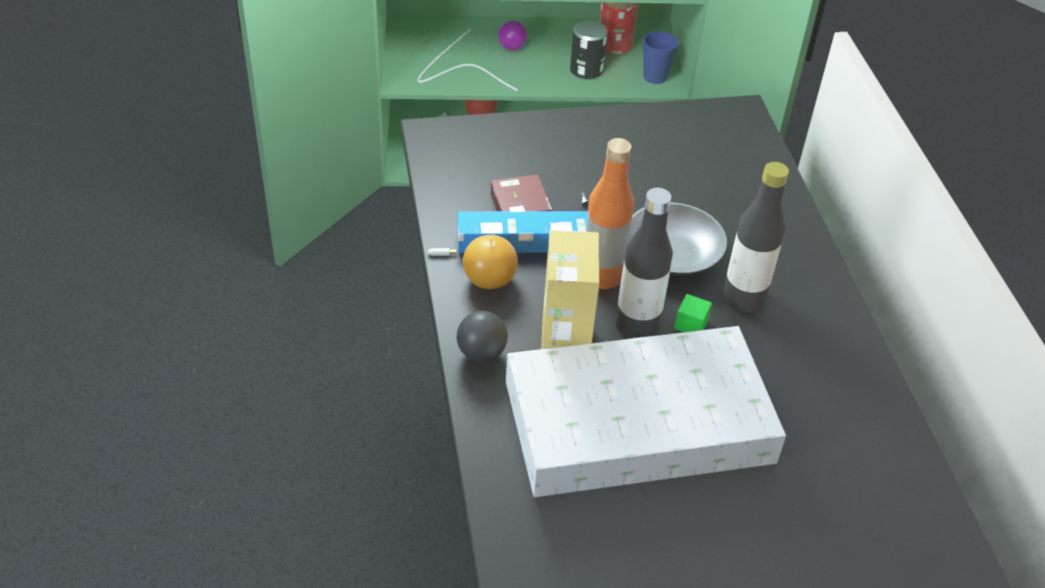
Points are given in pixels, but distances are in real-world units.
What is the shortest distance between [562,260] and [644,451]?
0.253m

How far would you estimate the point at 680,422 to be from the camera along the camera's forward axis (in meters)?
1.440

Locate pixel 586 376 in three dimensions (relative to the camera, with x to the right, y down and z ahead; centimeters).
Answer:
(7.9, 10.3, 148.3)

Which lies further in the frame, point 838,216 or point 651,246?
point 838,216

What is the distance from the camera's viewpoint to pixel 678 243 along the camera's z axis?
5.697 feet

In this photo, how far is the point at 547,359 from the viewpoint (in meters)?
1.500

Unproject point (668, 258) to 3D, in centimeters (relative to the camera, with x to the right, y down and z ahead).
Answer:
(18.4, -4.5, 151.3)

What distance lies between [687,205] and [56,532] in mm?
1230

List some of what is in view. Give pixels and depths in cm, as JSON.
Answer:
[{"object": "bottle", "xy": [612, 213], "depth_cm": 157.1}]

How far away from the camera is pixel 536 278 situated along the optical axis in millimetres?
1680

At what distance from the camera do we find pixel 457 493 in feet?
7.141

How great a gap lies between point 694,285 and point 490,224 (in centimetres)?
30.1

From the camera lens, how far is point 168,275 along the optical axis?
2527 millimetres

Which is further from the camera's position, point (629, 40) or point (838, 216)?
point (629, 40)

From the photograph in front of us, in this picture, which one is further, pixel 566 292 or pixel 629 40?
pixel 629 40

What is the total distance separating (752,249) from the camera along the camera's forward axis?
157.0 centimetres

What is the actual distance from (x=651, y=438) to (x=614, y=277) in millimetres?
309

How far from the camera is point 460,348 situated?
1.544 m
